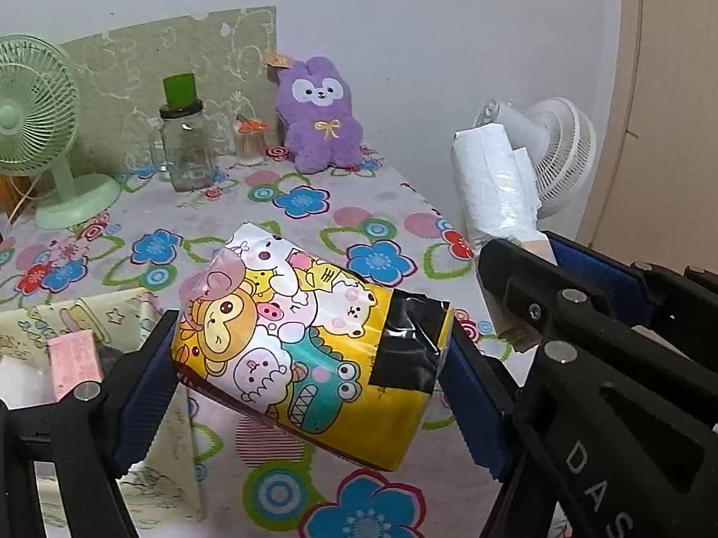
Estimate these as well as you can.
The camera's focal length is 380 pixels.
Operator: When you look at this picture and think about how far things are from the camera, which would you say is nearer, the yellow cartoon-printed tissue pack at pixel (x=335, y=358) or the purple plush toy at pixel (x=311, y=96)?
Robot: the yellow cartoon-printed tissue pack
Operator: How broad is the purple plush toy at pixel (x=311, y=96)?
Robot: 11.8 centimeters
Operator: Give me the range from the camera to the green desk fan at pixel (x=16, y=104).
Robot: 38.1 centimeters
